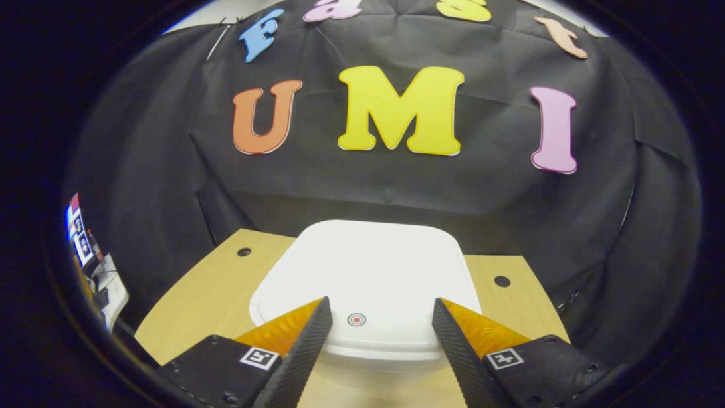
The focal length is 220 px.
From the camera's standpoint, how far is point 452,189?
54.6cm

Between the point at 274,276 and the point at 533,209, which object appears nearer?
the point at 274,276

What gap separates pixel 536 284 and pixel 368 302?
62.3cm

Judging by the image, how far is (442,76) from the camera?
44.8cm

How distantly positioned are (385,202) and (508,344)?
1.821 feet

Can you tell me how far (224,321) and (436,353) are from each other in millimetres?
528

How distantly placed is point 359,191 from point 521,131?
1.683 feet

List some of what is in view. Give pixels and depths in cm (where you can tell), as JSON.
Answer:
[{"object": "bin", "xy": [369, 286]}, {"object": "table", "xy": [195, 306]}, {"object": "booth wall", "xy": [381, 192], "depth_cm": 60.5}]

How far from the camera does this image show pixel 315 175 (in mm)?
638

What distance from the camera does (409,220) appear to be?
0.61 m

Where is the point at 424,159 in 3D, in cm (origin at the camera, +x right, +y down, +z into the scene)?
(16.4, -14.0, 54.3)

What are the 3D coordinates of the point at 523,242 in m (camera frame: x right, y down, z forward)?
(0.536, 0.138, 0.543)

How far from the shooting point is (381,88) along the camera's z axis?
0.51m

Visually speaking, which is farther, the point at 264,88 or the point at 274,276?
the point at 264,88

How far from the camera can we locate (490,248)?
0.59m

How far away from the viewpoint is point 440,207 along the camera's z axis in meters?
0.57

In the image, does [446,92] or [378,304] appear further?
[446,92]

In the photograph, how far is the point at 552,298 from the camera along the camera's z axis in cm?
51.3
